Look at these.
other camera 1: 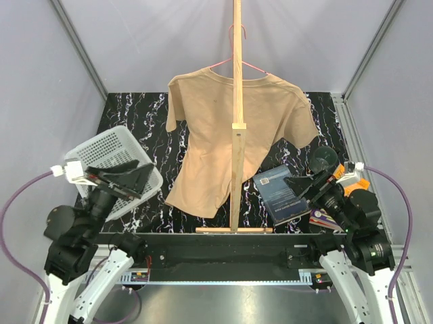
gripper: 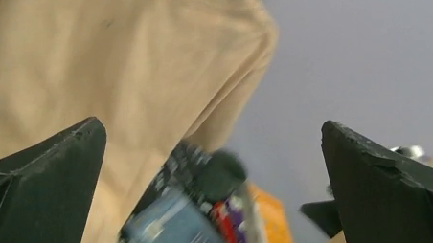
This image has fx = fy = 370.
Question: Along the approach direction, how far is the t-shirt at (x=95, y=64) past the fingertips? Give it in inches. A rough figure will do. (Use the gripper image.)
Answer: 10

